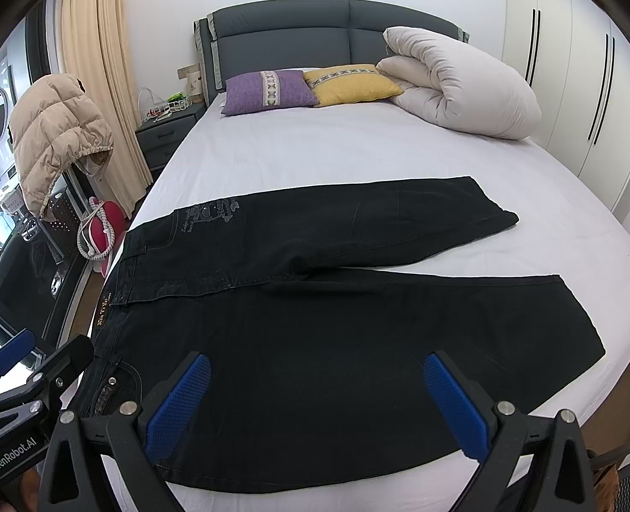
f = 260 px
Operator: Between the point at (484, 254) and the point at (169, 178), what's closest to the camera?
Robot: point at (484, 254)
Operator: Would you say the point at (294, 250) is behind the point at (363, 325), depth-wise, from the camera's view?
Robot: Yes
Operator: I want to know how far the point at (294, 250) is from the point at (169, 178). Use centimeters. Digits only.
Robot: 46.1
